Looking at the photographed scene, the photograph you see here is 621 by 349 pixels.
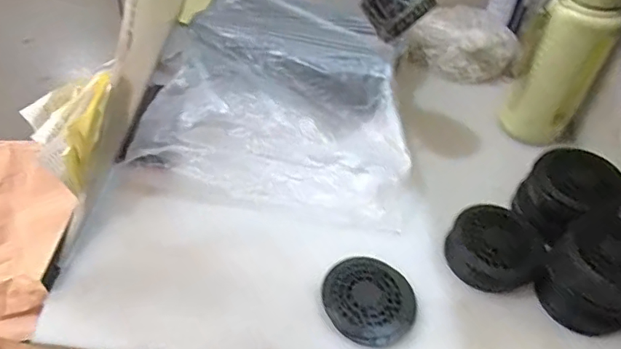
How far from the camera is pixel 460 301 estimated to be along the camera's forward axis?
0.606 meters

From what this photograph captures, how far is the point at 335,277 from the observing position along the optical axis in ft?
1.942

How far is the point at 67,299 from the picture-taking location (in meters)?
0.541

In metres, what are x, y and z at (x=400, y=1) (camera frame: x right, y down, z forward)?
(0.098, -0.190, 0.559)

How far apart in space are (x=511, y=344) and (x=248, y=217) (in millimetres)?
330

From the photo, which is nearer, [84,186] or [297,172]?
[84,186]

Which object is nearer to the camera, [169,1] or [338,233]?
[338,233]

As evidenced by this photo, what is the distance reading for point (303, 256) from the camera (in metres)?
0.603

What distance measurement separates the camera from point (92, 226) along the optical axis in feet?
1.951

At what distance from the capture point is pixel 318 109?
706 mm

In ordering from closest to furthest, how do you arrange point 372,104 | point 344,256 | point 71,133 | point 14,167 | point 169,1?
point 71,133 < point 344,256 < point 372,104 < point 169,1 < point 14,167

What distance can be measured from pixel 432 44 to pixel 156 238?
558 mm

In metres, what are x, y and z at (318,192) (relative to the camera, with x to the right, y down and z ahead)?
(0.010, 0.023, 0.645)

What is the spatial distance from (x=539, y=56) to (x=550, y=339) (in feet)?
1.158

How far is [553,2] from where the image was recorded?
0.635m

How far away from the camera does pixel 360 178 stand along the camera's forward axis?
0.650 metres

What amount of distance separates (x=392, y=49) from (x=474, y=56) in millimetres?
181

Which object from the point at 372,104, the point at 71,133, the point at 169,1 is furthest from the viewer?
the point at 169,1

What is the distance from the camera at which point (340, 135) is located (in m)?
0.694

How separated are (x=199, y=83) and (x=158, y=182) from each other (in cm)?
14.5

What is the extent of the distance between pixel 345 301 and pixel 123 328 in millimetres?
244

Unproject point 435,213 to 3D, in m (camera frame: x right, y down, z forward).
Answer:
(0.162, 0.051, 0.668)

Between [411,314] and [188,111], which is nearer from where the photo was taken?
[411,314]
